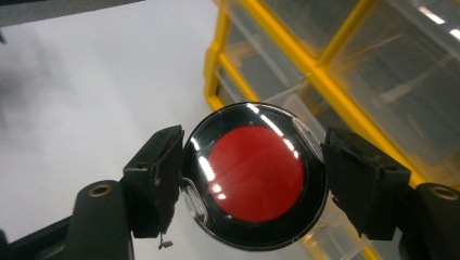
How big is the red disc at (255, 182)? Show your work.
True size ≈ 3.4 cm
Edge pixels: (255, 126), (255, 221)
Size in pixels = 221 − 126 = 95 px
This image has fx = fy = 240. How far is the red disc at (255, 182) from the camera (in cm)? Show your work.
Depth = focal length × true size / size in pixels = 240 × 3.4 / 95 = 8.6 cm
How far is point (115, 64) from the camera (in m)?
0.418
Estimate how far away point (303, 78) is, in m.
0.202
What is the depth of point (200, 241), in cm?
31.0
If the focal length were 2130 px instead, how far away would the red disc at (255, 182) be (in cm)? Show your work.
Depth = focal length × true size / size in pixels = 2130 × 3.4 / 95 = 76.2 cm
